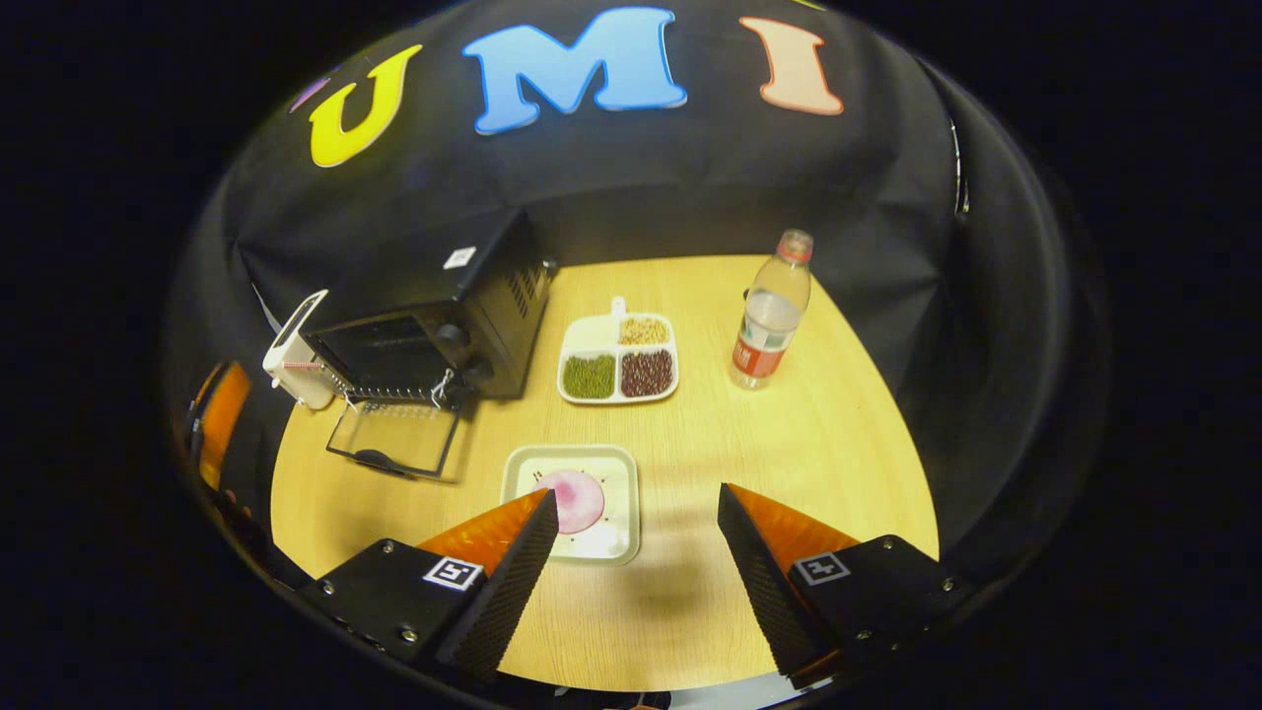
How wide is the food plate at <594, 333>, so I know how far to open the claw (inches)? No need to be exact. 6 inches
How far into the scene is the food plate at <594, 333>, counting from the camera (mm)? 453 millimeters
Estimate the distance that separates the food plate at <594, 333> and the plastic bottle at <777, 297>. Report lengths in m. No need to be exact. 0.27 meters
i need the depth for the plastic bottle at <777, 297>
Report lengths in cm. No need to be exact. 27 centimeters
